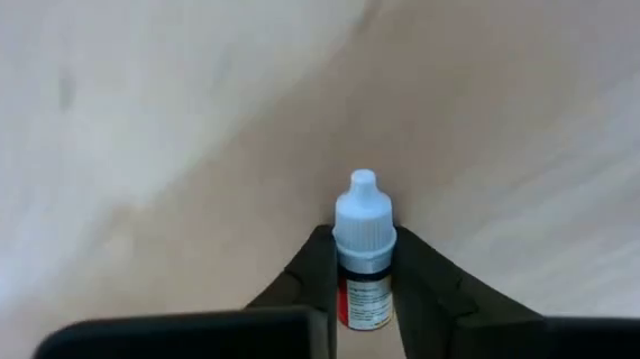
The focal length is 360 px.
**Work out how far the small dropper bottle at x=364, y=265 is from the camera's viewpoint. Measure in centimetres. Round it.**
The camera is 9 cm from the small dropper bottle at x=364, y=265.

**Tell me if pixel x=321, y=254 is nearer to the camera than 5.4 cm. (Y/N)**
N

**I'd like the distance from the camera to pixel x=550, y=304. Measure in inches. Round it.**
Close to 4 in.

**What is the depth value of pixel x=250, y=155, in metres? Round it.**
Close to 0.09 m.

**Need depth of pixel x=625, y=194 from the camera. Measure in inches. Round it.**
I'd say 3 in.

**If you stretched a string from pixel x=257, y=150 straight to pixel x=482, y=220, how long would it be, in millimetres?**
~62 mm

